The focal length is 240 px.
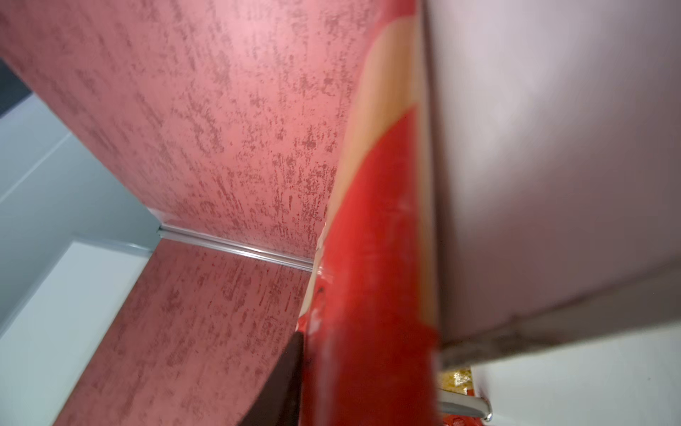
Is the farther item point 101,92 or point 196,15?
point 101,92

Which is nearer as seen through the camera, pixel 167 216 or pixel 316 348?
pixel 316 348

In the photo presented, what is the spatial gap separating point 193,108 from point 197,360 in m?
0.675

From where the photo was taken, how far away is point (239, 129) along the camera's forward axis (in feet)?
1.355

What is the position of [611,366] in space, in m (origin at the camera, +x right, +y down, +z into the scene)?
(0.280, 0.152, 0.243)

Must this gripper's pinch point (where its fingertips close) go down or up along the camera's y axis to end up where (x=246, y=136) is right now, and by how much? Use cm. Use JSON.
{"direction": "up", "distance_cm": 16.7}

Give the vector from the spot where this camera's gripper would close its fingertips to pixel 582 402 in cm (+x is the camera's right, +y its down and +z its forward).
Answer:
(27.0, 14.9, 16.7)

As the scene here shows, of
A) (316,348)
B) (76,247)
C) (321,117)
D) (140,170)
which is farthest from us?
(76,247)

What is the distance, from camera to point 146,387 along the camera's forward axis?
657 millimetres

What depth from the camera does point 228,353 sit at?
28.57 inches

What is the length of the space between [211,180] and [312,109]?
0.330 metres

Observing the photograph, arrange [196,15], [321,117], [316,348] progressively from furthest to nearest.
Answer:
[321,117] > [196,15] > [316,348]

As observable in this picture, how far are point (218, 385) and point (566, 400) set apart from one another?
2.544 feet

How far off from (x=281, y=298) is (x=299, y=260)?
0.133 m

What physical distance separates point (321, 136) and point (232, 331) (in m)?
0.668

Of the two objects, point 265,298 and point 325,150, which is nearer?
point 325,150

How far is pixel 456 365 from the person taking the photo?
0.198ft

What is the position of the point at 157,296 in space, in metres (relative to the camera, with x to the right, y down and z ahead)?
(-0.572, 0.268, 0.767)

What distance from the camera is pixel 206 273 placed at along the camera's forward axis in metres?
0.826

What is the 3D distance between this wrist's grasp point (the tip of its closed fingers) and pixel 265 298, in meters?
0.799

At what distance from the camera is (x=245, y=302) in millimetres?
801

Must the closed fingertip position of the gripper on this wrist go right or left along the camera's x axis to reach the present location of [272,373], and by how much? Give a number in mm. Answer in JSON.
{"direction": "left", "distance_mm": 18}

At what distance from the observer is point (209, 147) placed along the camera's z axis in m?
0.464

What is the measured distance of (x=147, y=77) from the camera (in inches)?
14.15

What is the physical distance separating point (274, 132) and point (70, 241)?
927 mm

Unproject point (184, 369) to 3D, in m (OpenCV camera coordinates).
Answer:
(-0.438, 0.436, 0.689)

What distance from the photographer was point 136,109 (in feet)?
1.358
